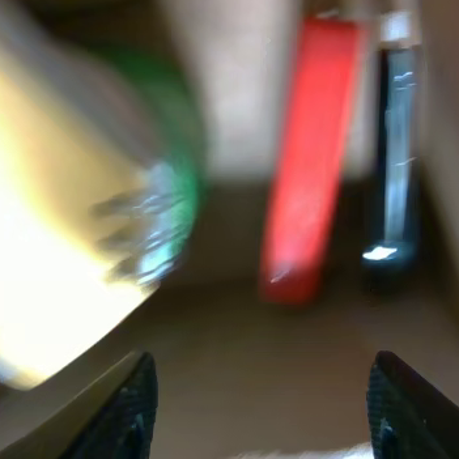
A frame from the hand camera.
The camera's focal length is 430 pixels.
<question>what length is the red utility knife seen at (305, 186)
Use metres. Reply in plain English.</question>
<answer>Approximately 0.11 m.</answer>
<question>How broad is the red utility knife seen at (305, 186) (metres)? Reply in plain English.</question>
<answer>My estimate is 0.02 m.</answer>
